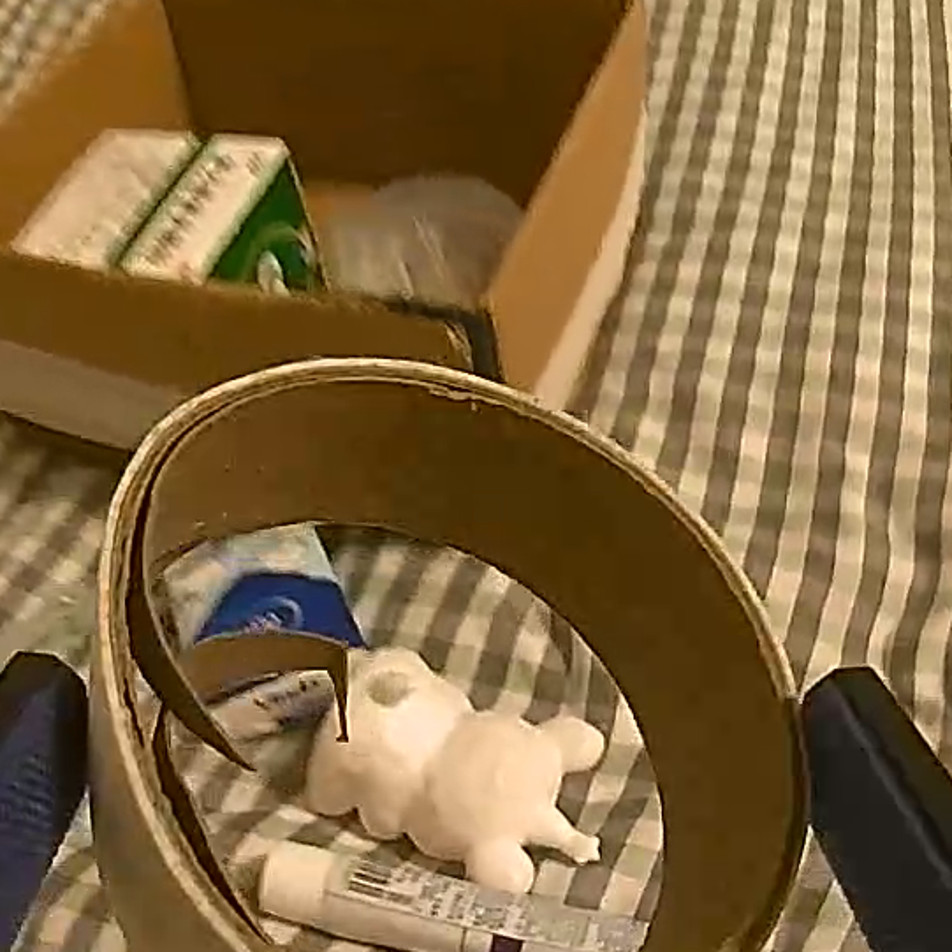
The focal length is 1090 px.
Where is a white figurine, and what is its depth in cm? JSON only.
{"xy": [442, 776], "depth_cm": 25.2}
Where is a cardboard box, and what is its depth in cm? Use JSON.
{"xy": [511, 85], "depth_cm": 41.7}
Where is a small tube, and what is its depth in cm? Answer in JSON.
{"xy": [354, 894], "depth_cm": 22.5}
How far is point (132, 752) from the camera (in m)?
0.09
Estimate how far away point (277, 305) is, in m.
0.28
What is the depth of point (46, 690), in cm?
9.5
